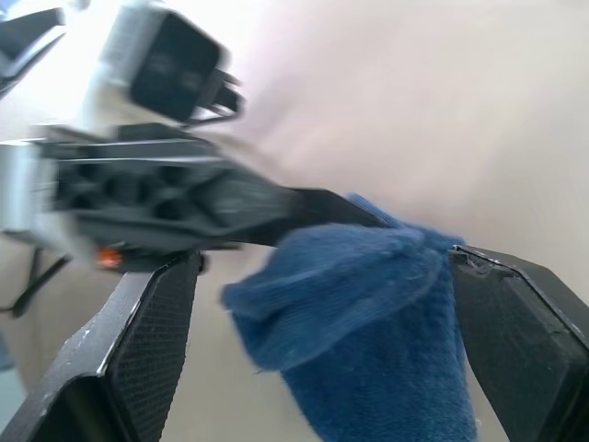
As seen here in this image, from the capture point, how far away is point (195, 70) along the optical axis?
0.538ft

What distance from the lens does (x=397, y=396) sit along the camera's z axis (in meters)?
0.138

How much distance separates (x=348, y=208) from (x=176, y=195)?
7.0 centimetres

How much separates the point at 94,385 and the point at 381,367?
114 millimetres

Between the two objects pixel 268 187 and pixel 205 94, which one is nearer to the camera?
pixel 268 187

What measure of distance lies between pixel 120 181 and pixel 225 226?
32 mm

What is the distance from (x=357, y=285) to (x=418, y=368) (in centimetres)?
5.4

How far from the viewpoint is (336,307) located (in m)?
0.111

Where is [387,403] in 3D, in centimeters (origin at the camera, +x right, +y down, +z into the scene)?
(3.8, 7.0, 13.9)

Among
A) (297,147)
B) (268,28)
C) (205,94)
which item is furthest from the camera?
(268,28)

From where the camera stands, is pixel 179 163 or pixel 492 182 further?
pixel 492 182

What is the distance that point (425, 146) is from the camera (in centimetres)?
20.6

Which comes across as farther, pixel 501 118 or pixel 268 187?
pixel 501 118

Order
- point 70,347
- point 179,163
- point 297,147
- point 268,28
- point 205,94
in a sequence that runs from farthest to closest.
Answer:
point 268,28
point 297,147
point 205,94
point 179,163
point 70,347

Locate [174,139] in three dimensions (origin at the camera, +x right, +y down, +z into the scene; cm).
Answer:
(-3.3, -2.4, 10.6)

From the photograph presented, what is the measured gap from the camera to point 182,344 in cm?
8.7

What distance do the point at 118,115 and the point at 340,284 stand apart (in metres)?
0.116

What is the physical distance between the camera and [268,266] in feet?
0.415

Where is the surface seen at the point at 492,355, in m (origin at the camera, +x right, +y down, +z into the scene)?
(0.044, 0.029, 0.077)

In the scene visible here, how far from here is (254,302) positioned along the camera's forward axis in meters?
0.115

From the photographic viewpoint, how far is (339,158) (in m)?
0.224

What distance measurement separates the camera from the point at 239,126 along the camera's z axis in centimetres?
27.5

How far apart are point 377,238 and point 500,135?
12.5 cm
